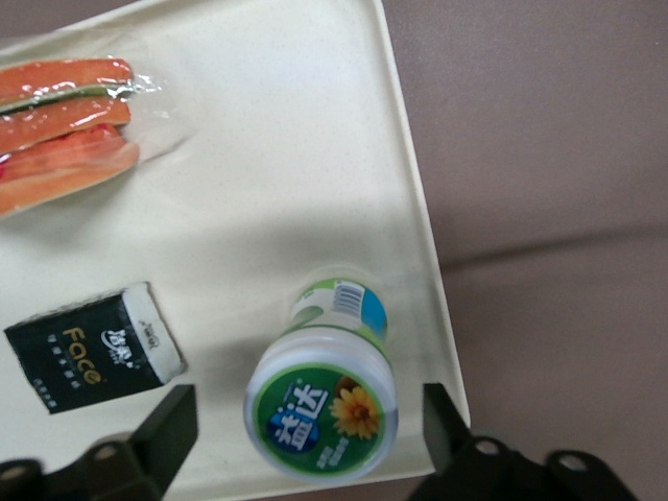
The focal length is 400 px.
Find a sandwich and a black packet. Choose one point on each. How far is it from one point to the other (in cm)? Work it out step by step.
Sandwich: pixel (65, 130), depth ≈ 16.4 cm
Black packet: pixel (94, 361), depth ≈ 20.4 cm
Difference across the image ≈ 10.7 cm
Depth difference = 20.4 - 16.4 = 4.0 cm
Distance = √(difference across the image² + depth difference²) = √(10.7² + 4.0²) = 11.4 cm
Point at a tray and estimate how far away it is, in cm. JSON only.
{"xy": [293, 210], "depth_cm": 20.3}
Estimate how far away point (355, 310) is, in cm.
17.7
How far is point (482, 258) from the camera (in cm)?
20.4
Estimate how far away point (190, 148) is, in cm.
20.0
